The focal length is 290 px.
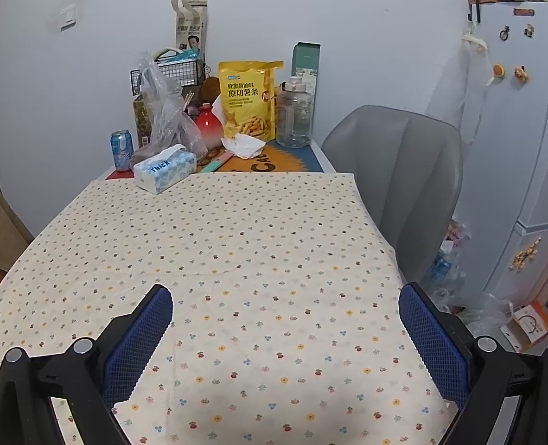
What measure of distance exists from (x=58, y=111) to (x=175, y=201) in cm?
102.2

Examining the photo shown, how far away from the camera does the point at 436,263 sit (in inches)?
41.87

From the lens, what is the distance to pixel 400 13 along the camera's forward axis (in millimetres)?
849

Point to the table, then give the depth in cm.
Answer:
(210,252), 44.9 cm

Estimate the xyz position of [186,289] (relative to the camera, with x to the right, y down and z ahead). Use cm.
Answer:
(-12.1, 9.4, 37.7)

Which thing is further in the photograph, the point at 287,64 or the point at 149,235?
the point at 287,64

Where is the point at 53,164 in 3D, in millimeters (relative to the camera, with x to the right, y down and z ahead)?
(-1145, -279, 1129)

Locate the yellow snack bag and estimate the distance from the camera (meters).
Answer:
(249, 99), 0.849 meters

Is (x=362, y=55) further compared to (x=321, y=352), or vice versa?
(x=362, y=55)

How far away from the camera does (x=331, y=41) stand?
928mm

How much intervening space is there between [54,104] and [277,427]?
1491 millimetres

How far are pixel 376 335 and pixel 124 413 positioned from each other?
30.1 centimetres

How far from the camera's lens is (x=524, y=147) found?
2.355ft

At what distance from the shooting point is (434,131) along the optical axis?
2.414 feet

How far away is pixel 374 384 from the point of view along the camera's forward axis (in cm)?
25.7

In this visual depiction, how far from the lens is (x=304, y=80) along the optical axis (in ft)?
3.11

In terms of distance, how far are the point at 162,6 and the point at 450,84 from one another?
1254 millimetres

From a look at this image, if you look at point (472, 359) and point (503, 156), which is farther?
point (503, 156)

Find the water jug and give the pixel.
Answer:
(294, 113)

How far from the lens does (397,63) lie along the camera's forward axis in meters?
0.97
